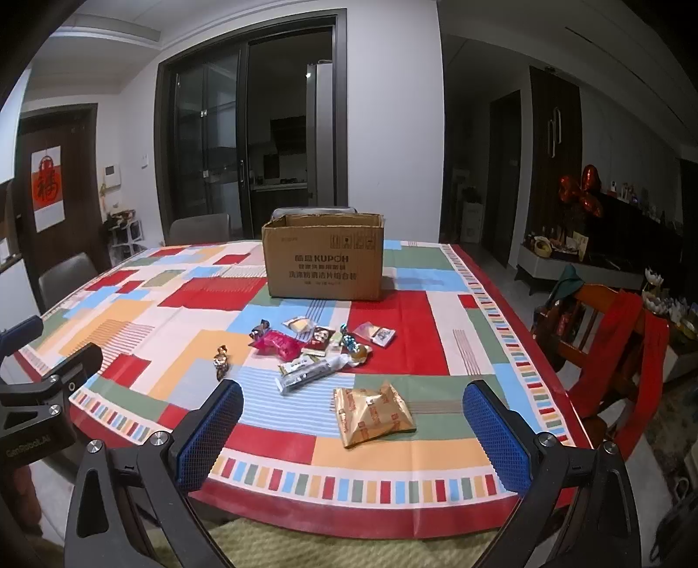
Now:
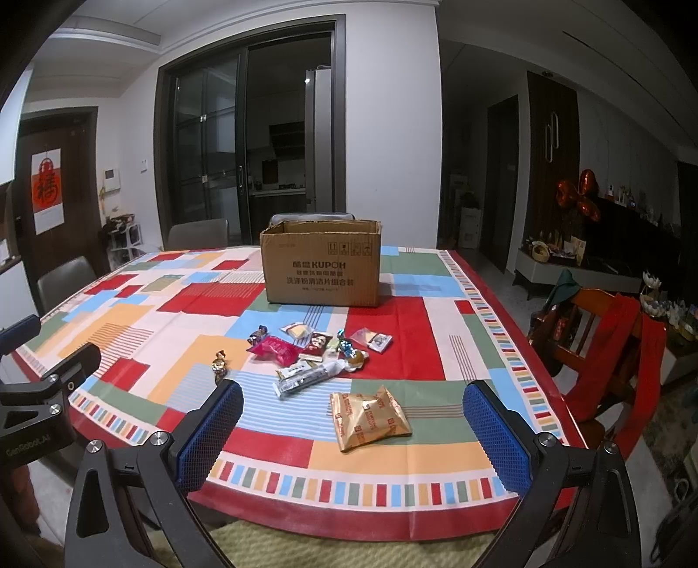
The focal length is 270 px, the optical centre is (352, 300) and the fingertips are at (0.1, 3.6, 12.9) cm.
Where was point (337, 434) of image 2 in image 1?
[341, 430]
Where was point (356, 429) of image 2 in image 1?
[360, 425]
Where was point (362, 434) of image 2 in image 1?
[366, 430]
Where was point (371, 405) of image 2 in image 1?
[375, 400]
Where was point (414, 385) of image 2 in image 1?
[418, 380]
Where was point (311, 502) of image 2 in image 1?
[314, 499]
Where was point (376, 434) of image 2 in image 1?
[380, 430]
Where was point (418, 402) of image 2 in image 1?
[422, 397]
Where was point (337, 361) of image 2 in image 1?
[340, 356]
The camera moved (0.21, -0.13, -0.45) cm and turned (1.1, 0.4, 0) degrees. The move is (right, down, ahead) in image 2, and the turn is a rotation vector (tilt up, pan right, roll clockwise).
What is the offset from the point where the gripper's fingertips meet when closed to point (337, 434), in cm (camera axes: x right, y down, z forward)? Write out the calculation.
Same point in image 1: (341, 430)
Lens distortion: small
With the camera's turn undone = (341, 430) rotated by (-1.1, -0.4, 0) degrees = (339, 436)
Parallax in x = 339 - 337 = 2 px, too small to triangulate
Estimated depth ≈ 26.5 cm
Right of the camera ≈ -1.6 cm
Down from the camera ≈ 14.4 cm
Offset = (right, down, depth) - fingertips = (-1.6, 14.4, 26.5) - (0.1, 3.6, 12.9) = (-1.7, 10.8, 13.6) cm
Between the fingers? no
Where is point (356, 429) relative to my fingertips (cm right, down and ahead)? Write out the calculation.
Same point in image 1: (360, 425)
Lens distortion: small
With the camera's turn undone = (360, 425) rotated by (-1.1, -0.4, 0) degrees = (358, 431)
Parallax in x = 358 - 356 = 2 px, too small to triangulate
Estimated depth ≈ 25.8 cm
Right of the camera ≈ 0.4 cm
Down from the camera ≈ 13.3 cm
Offset = (right, down, depth) - fingertips = (0.4, 13.3, 25.8) - (0.1, 3.6, 12.9) = (0.3, 9.7, 12.9) cm
Between the fingers? no
